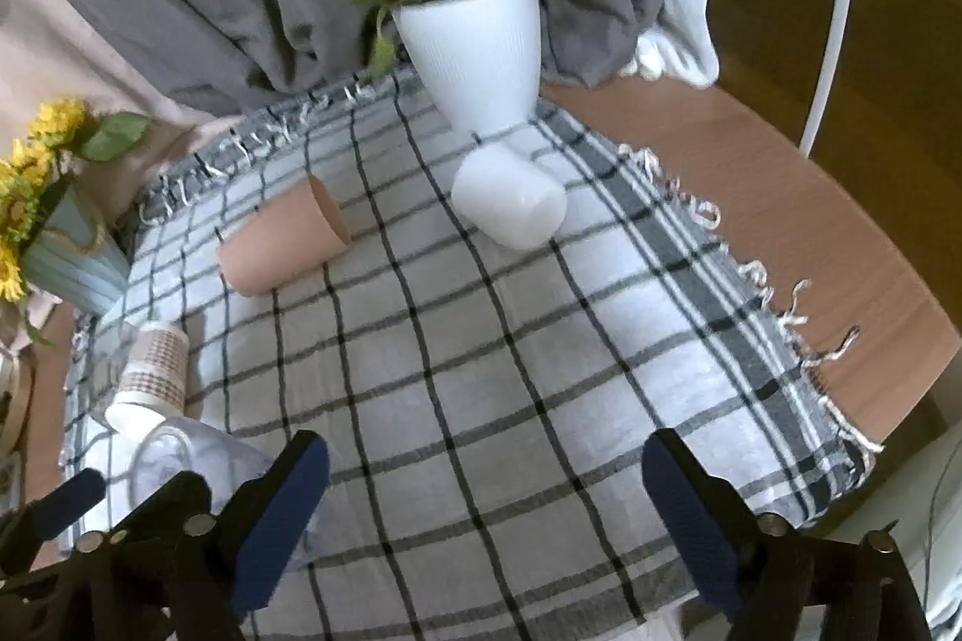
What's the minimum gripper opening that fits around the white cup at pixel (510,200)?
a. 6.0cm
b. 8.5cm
b

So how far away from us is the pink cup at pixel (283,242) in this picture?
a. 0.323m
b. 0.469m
a

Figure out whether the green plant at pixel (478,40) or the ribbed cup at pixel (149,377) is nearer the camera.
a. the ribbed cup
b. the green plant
a

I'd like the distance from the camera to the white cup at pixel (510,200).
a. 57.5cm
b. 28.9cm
b

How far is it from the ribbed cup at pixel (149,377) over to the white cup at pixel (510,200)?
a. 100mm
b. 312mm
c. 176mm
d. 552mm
b

